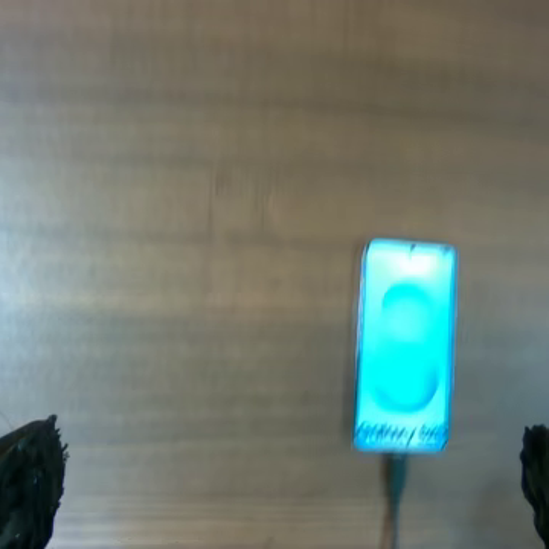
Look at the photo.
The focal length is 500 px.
How far should I advance the hand so its fingertips are level with the phone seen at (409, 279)? Reply in plain English. -> Ignoring sideways offset, the phone is ahead of the fingertips along the tool axis by 24.9 cm.
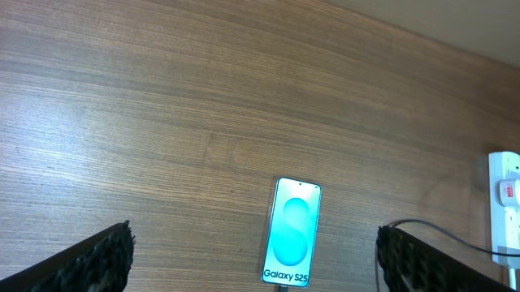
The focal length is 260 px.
How far should I advance the hand so its fingertips are level with the phone? Reply in plain English. -> Ignoring sideways offset, the phone is ahead of the fingertips along the tool axis by 22.8 cm.
